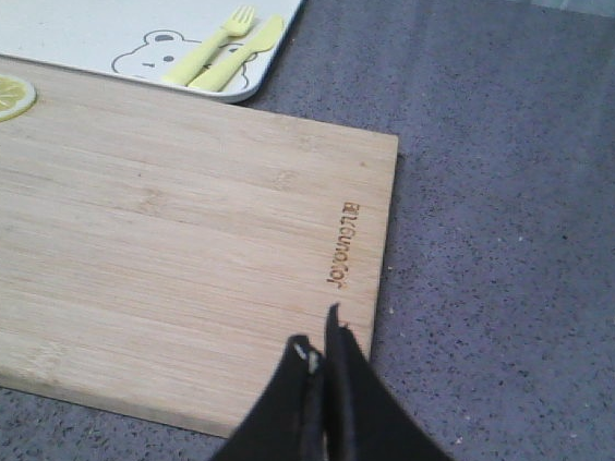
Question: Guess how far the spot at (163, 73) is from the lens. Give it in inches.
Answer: Depth: 17.8 inches.

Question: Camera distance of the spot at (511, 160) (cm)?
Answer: The depth is 42.0 centimetres.

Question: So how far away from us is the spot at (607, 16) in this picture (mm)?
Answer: 654 millimetres or so.

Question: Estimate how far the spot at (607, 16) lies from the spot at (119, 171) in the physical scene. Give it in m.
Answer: It comes to 0.618 metres.

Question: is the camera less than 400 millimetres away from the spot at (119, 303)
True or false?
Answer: true

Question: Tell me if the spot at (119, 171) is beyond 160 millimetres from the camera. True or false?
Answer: true

